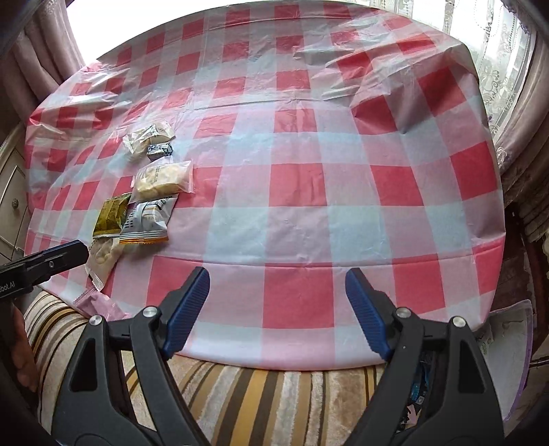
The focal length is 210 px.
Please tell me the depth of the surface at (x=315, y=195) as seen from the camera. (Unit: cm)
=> It's roughly 20.4 centimetres from the lens.
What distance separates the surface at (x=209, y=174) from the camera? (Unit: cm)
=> The camera is 22.8 centimetres from the surface at (x=209, y=174).
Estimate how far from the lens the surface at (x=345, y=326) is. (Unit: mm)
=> 143 millimetres from the camera.
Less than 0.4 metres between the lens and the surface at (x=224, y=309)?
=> Yes.
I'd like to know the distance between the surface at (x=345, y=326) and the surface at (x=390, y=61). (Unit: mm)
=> I get 330 millimetres.
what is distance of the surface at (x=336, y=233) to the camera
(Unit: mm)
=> Depth: 183 millimetres.
